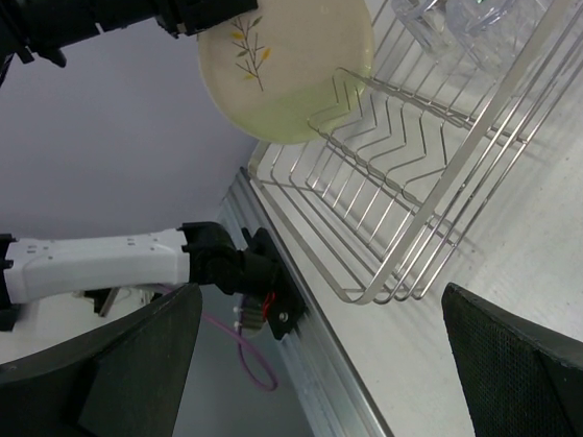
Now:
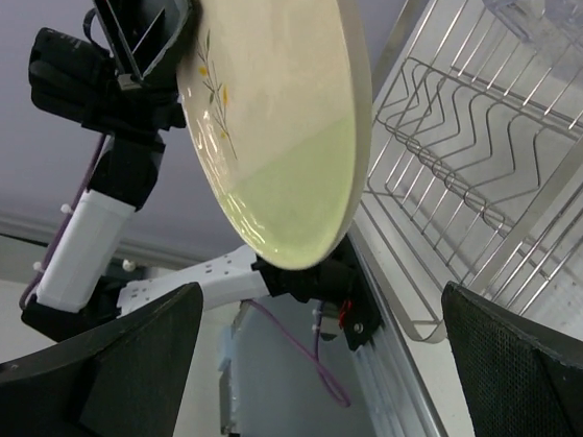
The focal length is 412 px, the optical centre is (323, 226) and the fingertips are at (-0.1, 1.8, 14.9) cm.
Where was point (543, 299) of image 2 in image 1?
[449, 266]
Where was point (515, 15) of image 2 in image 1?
[421, 27]
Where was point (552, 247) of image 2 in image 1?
[454, 221]
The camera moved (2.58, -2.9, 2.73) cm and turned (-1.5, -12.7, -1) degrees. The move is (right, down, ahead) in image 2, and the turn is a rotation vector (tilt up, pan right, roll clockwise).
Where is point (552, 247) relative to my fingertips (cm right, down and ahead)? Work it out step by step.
In image 1: (454, 221)
Lens distortion: small
Corrected for the turn = (454, 221) rotated by (1.5, 12.7, 1) degrees = (564, 212)
Disparity in y = 212 − 247 = -35 px
Pixels from centre = 212 − 226 = -14 px
Depth = (focal length × move down − pixels from centre × move ahead) / disparity = (412 × (-2.9) − (-14) × 2.73) / (-35) = (-1194.8 − (-38.22)) / (-35) = -1156.58 / (-35) = 33.0 cm
Right of the camera ≈ 18.6 cm
Down from the camera ≈ 1.7 cm
Offset = (right, down, depth) − fingertips = (18.6, 1.7, 33.0) − (-0.1, 1.8, 14.9) = (18.7, -0.1, 18.1) cm
Between the fingers? no
